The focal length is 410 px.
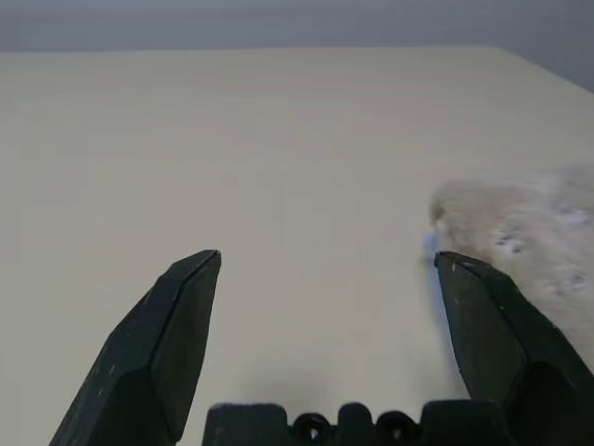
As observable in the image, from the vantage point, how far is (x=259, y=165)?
0.40m

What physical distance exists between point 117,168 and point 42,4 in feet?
1.51

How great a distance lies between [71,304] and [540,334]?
26.0 centimetres

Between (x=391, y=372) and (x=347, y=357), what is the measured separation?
0.083 feet

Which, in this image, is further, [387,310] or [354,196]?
[354,196]

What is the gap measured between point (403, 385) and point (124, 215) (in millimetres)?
248

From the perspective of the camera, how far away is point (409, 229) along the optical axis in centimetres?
33.2

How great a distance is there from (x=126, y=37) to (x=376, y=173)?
53.6cm

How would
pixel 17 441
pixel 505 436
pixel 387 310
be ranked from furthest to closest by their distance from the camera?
pixel 387 310, pixel 17 441, pixel 505 436

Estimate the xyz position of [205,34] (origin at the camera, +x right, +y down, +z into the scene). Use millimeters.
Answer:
(-156, -319, 695)

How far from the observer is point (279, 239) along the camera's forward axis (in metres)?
0.32

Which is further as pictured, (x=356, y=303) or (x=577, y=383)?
(x=356, y=303)

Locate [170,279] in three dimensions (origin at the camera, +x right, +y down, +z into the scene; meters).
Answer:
(-0.031, 0.014, 0.098)

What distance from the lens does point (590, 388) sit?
0.234 feet

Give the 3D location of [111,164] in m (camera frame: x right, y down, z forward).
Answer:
(-0.183, -0.057, 0.398)

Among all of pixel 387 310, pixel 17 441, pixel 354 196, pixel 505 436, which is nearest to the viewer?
pixel 505 436

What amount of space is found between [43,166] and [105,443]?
0.40 metres

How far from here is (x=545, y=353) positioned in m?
0.08

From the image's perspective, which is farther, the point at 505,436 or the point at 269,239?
the point at 269,239

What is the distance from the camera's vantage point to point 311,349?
0.771ft

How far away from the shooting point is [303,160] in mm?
415

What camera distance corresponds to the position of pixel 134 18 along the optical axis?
0.67 meters

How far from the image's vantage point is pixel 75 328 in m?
0.24
